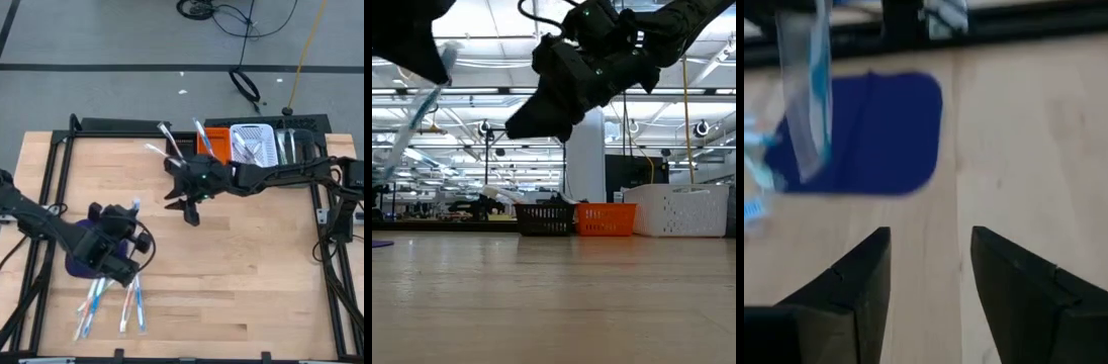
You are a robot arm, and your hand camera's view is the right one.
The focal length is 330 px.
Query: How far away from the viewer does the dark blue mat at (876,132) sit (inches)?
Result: It's 13.7 in away.
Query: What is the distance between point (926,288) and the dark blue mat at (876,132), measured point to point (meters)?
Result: It comes to 0.178 m.
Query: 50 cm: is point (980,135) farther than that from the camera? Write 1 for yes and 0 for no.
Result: 0
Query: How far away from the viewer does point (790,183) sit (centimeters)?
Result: Close to 31.5 cm.
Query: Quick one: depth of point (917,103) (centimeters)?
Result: I'd say 37.1 cm.
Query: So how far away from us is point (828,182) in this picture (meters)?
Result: Roughly 0.311 m.
